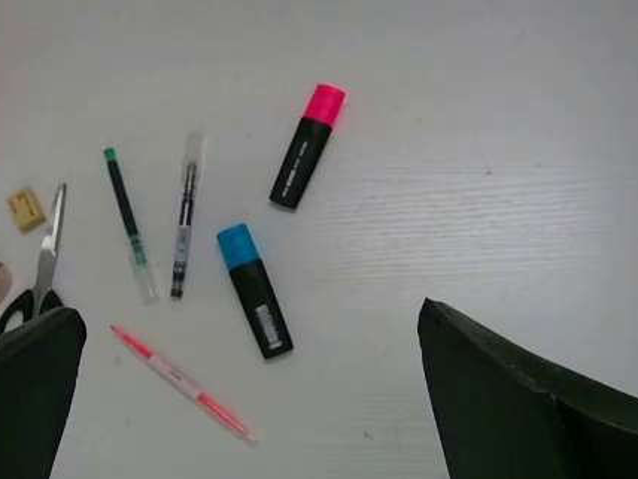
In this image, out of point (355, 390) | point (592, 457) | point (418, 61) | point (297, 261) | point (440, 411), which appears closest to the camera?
point (592, 457)

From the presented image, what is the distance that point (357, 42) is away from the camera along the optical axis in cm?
50.8

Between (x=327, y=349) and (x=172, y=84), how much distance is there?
0.882 feet

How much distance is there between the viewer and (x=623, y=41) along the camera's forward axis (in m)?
0.486

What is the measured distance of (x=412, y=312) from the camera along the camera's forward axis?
0.440 meters

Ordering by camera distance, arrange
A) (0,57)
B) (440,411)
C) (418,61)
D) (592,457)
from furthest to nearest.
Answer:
1. (0,57)
2. (418,61)
3. (440,411)
4. (592,457)

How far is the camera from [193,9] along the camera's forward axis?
534 millimetres

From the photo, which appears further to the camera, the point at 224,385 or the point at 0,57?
the point at 0,57

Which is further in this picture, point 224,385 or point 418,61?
point 418,61

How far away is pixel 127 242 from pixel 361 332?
203 millimetres

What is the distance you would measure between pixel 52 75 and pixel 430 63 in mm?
341

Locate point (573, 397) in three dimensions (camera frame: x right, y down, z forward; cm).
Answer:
(3.6, 2.3, 8.8)

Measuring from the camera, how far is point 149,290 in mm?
462

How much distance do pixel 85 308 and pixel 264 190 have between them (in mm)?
174

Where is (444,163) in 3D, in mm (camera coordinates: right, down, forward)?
(97, -59, 470)

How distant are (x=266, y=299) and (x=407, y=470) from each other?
0.155 metres

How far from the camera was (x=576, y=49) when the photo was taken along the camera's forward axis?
48.8cm

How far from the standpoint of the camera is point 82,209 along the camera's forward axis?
488 millimetres

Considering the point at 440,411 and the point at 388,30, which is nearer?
the point at 440,411

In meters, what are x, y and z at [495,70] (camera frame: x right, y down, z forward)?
(0.142, -0.136, 0.489)

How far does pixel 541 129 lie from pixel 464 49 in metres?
0.092

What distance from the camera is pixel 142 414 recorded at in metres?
0.435

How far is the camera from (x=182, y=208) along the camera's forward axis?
1.555ft
